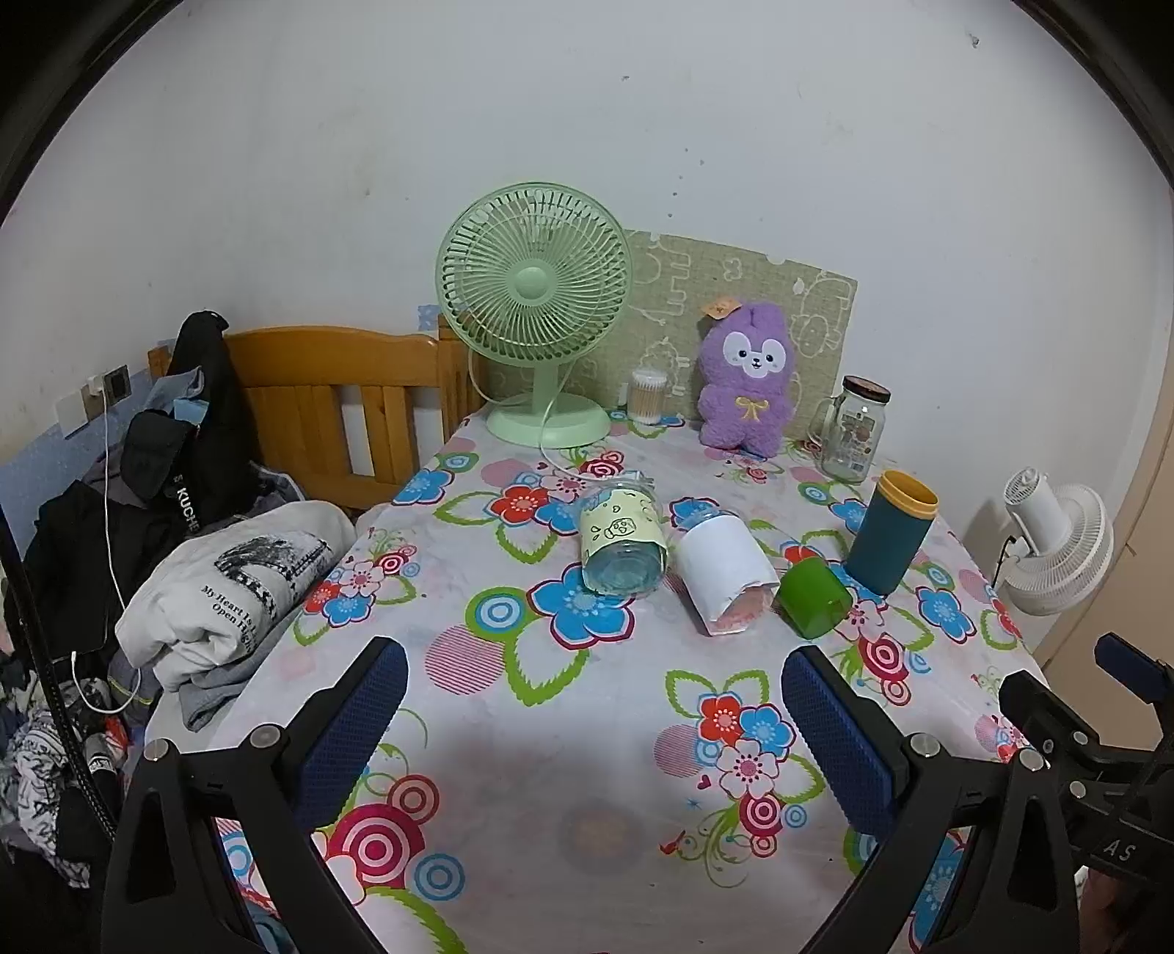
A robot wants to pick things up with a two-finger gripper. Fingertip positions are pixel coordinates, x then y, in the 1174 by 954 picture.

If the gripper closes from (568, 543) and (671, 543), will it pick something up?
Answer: Yes

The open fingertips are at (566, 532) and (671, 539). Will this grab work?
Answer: Yes

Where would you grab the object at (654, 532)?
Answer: [[563, 537], [674, 539]]

